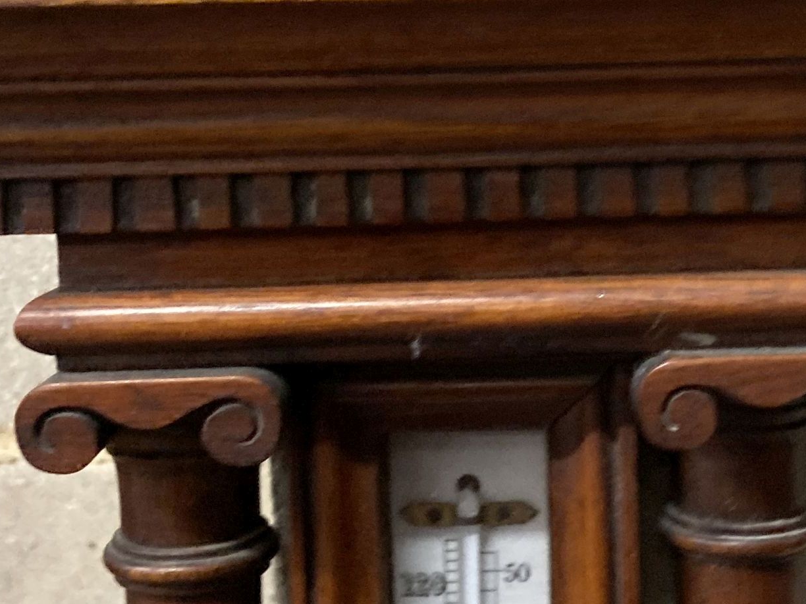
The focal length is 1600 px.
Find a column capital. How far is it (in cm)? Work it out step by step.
Location: (150, 408)
Endpoints: (16, 420), (282, 406)
Size in the image = sqrt((282 - 16)^2 + (420 - 406)^2) = 266 px
Actual size: about 5.8 cm
Distance from the camera = focal length * actual size / size in the image = 1600 * 5.8 / 266 = 34.9 cm
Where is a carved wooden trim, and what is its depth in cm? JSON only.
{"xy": [440, 197], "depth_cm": 34.8}
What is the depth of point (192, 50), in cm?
32.3
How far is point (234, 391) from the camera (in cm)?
34.6
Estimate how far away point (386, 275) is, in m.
0.354
